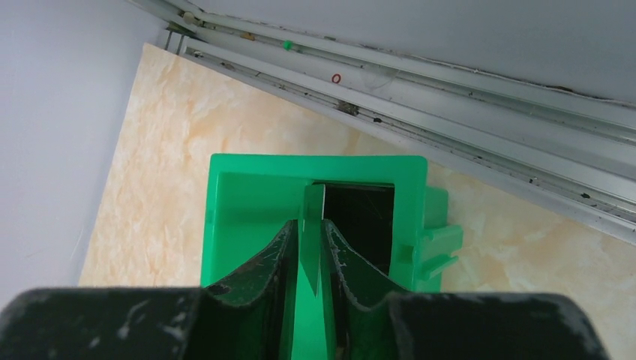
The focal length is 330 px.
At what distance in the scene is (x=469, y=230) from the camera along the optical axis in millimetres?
175

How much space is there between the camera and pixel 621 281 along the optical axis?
0.456 ft

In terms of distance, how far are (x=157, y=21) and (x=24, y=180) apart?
0.246 m

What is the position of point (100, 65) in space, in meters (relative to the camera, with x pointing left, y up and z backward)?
(0.259, 0.138, -0.380)

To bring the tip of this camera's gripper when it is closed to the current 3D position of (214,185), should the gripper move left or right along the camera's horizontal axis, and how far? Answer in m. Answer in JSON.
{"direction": "left", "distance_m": 0.053}

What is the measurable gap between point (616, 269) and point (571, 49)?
0.435ft

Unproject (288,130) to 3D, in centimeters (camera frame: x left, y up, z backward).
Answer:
(2.3, 4.1, -25.5)

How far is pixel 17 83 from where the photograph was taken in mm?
334

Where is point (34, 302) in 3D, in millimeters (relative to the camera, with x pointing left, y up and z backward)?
(29, -12, -33)

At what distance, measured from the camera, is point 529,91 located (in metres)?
0.205

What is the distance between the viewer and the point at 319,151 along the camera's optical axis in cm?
23.6

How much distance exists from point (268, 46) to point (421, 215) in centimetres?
29.3

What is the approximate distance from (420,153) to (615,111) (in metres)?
0.109

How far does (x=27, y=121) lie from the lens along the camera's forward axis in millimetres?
353

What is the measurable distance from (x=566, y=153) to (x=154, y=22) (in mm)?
450

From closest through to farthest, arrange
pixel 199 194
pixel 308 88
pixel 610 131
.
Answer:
pixel 610 131 < pixel 308 88 < pixel 199 194

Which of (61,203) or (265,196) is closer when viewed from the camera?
(265,196)

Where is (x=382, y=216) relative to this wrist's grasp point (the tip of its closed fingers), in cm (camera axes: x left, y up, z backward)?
(-4.2, 0.0, -4.4)

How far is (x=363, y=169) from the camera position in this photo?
0.416 feet

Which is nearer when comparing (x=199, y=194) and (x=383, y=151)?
(x=383, y=151)

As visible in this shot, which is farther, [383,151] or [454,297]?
[383,151]

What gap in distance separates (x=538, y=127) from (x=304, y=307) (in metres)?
0.194

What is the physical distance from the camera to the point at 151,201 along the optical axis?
36.5cm

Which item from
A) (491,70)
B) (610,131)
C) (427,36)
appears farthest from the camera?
(427,36)

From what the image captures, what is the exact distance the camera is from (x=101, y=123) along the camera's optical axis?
408mm

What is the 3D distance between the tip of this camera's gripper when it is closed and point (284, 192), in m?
0.056

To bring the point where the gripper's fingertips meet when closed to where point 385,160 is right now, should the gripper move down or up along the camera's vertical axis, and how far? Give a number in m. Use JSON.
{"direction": "up", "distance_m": 0.029}
